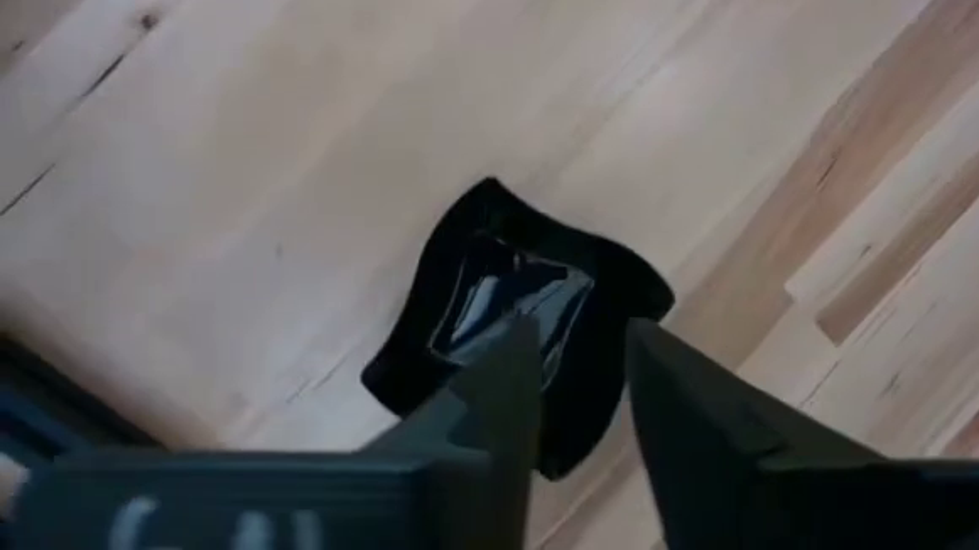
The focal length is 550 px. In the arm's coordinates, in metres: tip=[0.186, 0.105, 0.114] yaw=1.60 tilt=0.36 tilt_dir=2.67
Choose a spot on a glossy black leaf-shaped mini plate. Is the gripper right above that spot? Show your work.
Glossy black leaf-shaped mini plate: at (512, 265)
Going straight down, the gripper lands at: (530, 296)
Gap right in the image ≈ -0.007 m
Gap up in the image ≈ 0.011 m
Image right, in the arm's axes = (cos(yaw), sin(yaw)) = (cos(1.60), sin(1.60)) = (-0.029, 1.000)
Image up, in the arm's axes = (-sin(yaw), cos(yaw)) = (-1.000, -0.029)
Move = gap right × image right + gap up × image up = -0.007 × (-0.029, 1.000) + 0.011 × (-1.000, -0.029) = (-0.011, -0.007) m
Target = tip + move = (0.186, 0.105) + (-0.011, -0.007) = (0.175, 0.098) m
Distance to move = √((-0.011)² + (-0.007)²) = 0.013 m
Lined up (within 0.02 m)? 0.013 < 0.02, so yes
